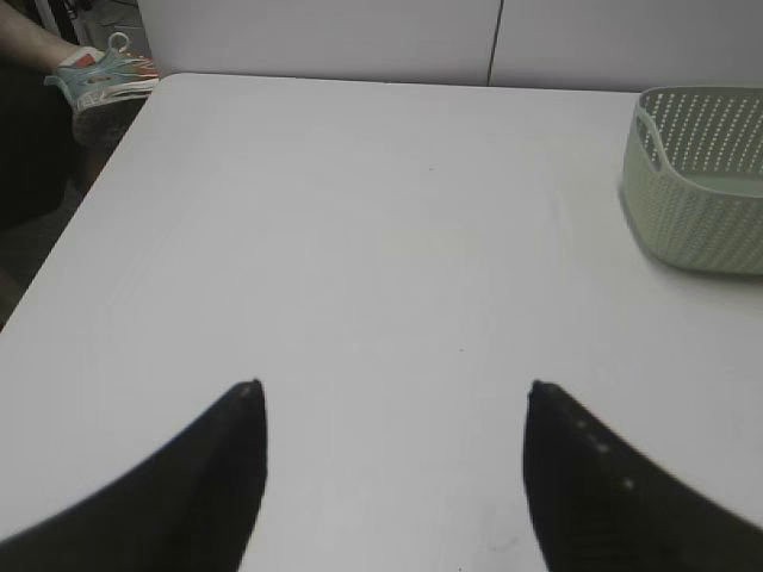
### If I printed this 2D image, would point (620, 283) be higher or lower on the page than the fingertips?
Higher

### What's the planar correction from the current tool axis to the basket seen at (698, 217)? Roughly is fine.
Right: 9 in, then down: 2 in

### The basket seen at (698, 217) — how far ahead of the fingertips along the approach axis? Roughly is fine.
13 in

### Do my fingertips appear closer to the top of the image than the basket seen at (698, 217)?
No

